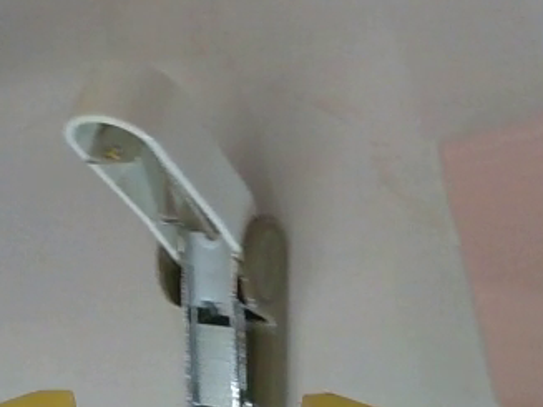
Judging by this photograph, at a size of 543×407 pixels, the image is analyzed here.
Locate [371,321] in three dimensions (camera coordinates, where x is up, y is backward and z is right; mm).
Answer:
(-30, -173, 25)

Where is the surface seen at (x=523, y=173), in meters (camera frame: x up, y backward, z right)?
(0.006, -0.130, 0.047)

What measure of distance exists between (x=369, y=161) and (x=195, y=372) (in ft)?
0.237

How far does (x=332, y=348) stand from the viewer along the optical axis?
177mm

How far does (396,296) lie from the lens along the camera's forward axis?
17.1 cm

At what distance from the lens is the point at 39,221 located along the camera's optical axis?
0.219m

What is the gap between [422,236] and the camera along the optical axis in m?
0.169

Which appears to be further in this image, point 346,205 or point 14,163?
point 14,163

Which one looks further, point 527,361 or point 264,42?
point 264,42

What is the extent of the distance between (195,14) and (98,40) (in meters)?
0.037

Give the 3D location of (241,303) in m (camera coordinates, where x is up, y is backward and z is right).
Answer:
(-0.025, -0.164, -0.008)

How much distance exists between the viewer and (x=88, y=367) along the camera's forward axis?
0.684 ft

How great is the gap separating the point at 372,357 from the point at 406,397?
12 millimetres

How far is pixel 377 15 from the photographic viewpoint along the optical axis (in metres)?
0.175

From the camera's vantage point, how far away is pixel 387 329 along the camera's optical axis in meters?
0.171

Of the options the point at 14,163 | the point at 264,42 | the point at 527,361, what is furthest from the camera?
the point at 14,163

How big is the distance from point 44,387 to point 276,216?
0.340 ft

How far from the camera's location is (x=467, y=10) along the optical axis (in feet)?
0.546

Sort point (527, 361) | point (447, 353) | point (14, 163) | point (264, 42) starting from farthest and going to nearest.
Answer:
point (14, 163)
point (264, 42)
point (447, 353)
point (527, 361)

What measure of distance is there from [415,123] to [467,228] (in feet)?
0.150

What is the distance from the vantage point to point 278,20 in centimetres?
18.6

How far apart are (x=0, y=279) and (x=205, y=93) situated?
0.338ft

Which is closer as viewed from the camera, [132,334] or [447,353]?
[447,353]
